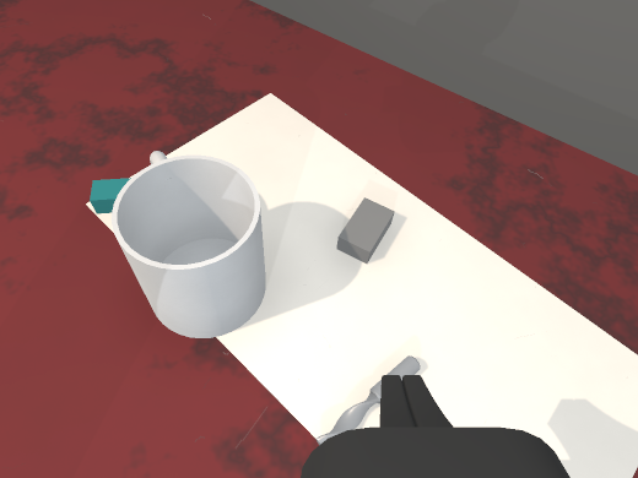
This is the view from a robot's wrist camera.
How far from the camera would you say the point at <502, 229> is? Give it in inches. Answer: 16
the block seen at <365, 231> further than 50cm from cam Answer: no
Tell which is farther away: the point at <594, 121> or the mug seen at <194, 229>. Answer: point at <594, 121>
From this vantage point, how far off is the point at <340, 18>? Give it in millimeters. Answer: 891
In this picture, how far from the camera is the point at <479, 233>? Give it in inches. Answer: 16
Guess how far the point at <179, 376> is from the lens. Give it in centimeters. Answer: 33
